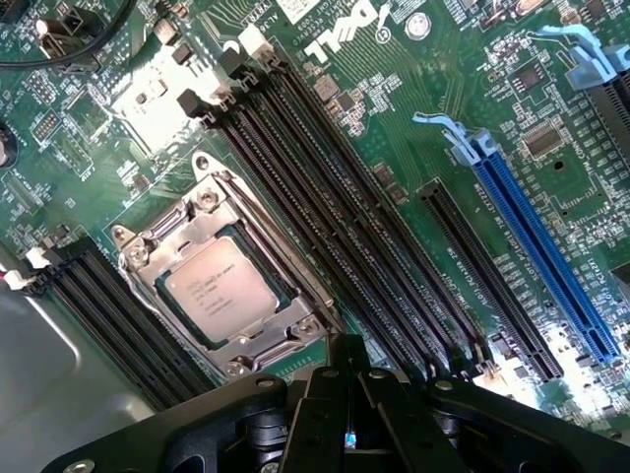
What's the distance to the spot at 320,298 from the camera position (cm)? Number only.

16.6

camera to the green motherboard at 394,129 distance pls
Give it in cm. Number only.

14.0

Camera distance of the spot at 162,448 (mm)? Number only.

77

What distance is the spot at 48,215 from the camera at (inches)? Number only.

7.3

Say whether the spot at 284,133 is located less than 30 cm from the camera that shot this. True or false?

True.

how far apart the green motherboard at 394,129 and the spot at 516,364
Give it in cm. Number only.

10.7

